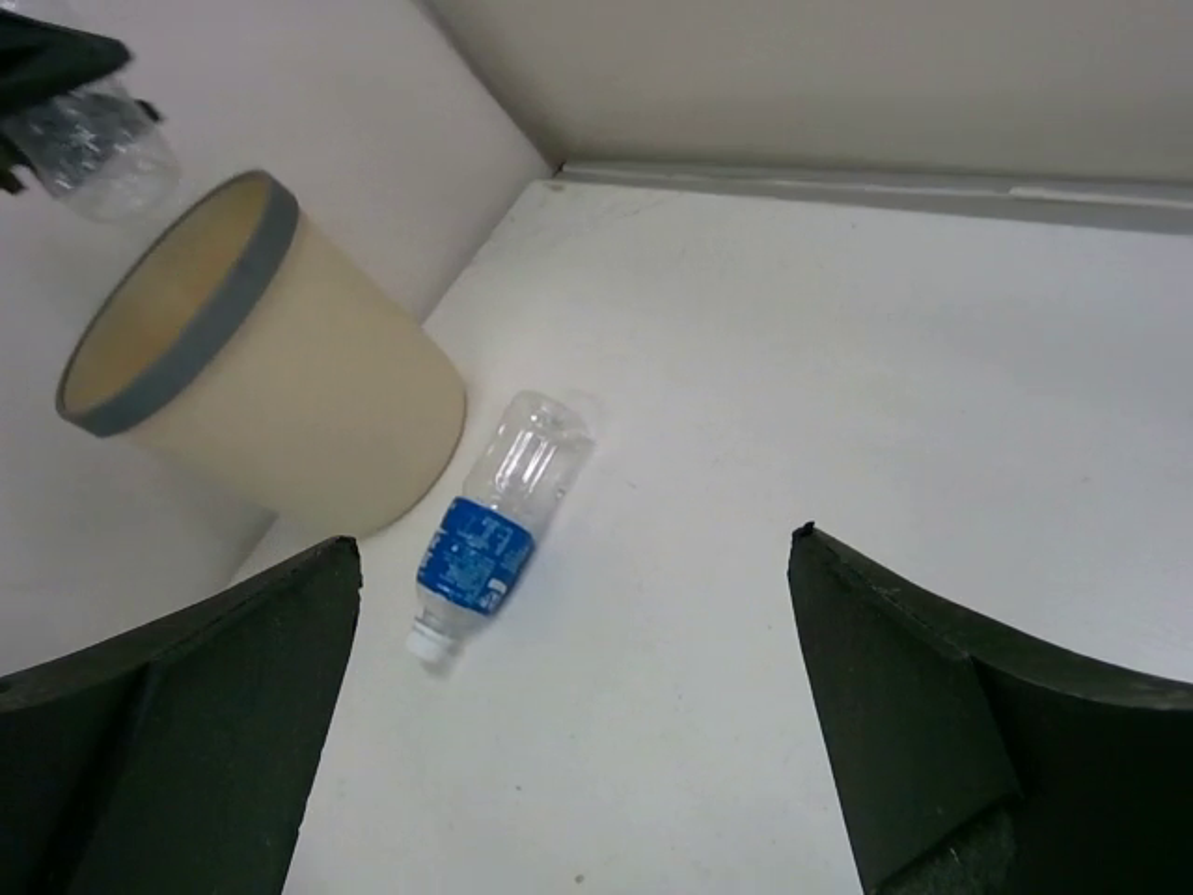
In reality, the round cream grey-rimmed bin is eight inches wide.
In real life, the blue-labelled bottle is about eight inches long.
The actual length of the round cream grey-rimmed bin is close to twelve inches.
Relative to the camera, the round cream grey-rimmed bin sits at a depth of twenty inches.
